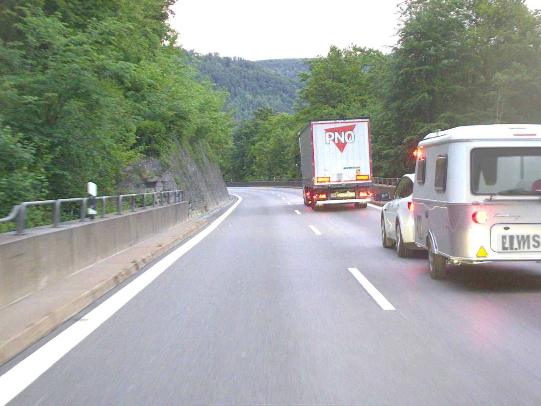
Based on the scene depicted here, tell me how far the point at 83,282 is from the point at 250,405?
27.7ft

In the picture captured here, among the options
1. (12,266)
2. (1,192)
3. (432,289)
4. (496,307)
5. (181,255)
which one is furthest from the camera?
(1,192)

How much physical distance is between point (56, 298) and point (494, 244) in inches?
211

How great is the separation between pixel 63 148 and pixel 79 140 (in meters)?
0.78

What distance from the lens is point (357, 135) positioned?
4887cm

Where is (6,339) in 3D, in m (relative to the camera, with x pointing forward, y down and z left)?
(10.26, 1.19, 2.33)

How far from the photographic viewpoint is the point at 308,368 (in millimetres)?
9446

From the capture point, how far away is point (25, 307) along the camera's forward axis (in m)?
12.9

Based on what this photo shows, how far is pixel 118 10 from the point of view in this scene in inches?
1819

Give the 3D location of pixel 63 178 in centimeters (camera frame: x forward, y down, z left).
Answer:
(3588, -74, 640)

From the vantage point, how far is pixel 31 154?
31569 mm

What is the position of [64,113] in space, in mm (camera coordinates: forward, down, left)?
(36701, -2806, 6529)

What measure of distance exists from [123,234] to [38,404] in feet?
46.8

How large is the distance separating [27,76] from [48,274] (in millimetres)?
27761

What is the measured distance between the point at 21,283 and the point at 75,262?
3.51 meters

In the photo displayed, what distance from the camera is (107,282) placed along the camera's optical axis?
15970 millimetres

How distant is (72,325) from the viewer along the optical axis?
40.3 feet

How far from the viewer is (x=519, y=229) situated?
14.3m

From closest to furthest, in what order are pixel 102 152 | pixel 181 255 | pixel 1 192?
1. pixel 181 255
2. pixel 1 192
3. pixel 102 152

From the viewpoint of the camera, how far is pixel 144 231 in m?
25.5

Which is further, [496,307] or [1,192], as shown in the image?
[1,192]
